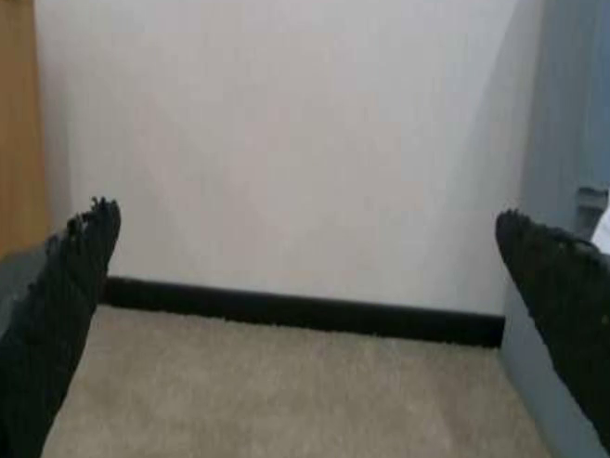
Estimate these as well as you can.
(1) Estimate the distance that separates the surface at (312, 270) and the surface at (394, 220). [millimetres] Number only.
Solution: 164
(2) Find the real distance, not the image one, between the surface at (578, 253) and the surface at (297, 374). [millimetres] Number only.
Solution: 665
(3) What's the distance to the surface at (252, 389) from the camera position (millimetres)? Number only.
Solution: 695
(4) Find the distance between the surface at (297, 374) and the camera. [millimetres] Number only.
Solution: 739
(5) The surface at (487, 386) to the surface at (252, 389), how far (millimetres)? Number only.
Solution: 388
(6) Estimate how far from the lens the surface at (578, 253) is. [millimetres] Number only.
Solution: 102
